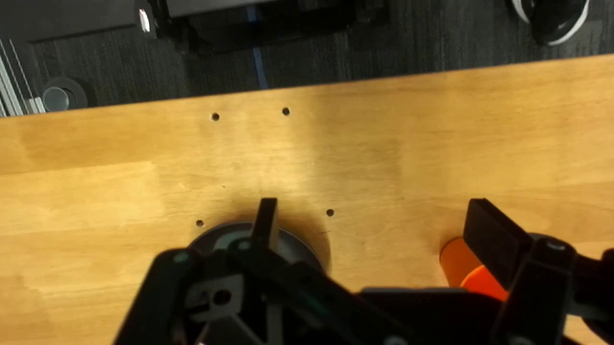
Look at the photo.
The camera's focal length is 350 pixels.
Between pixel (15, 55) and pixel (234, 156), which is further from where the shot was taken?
Pixel (15, 55)
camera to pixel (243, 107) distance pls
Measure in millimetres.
Approx. 403 millimetres
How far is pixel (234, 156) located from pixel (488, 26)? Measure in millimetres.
Approx. 1173 millimetres
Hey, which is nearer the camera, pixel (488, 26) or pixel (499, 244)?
Pixel (499, 244)
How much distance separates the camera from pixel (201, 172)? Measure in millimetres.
Approx. 422 millimetres
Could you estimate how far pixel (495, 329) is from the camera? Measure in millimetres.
Approx. 73 millimetres
